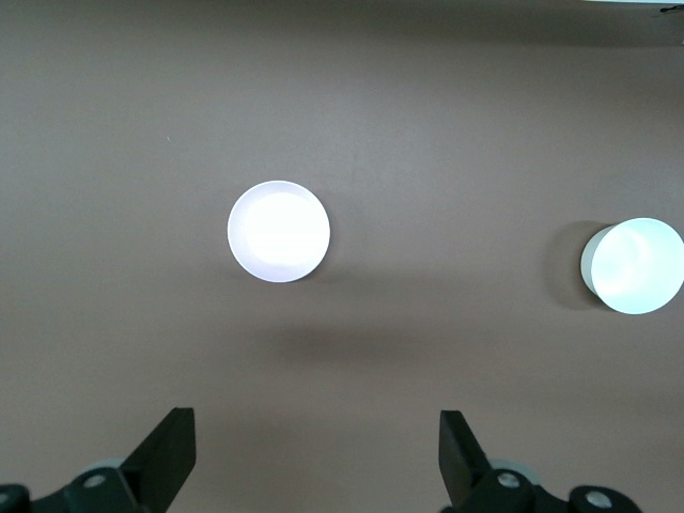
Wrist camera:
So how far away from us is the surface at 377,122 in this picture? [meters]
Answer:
0.519 m
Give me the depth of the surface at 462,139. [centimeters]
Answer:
52.4 cm
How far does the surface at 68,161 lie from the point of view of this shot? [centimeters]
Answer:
51.4 cm
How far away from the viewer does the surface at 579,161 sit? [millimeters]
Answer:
530 mm
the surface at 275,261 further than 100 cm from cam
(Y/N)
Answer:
N
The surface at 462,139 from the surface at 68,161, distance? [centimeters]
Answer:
49.5 cm
